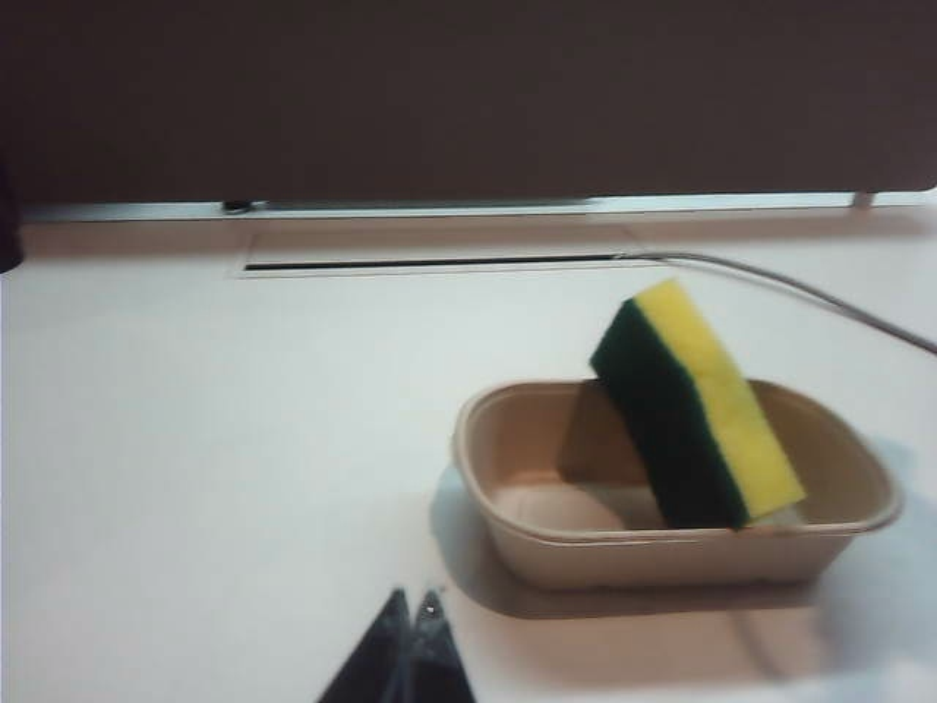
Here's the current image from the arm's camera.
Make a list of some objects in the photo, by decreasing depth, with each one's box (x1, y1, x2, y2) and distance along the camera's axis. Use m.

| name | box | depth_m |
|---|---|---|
| dark brown panel | [0, 0, 937, 202] | 0.603 |
| brown cardboard bowl | [454, 381, 902, 589] | 0.347 |
| yellow green sponge | [591, 280, 805, 529] | 0.263 |

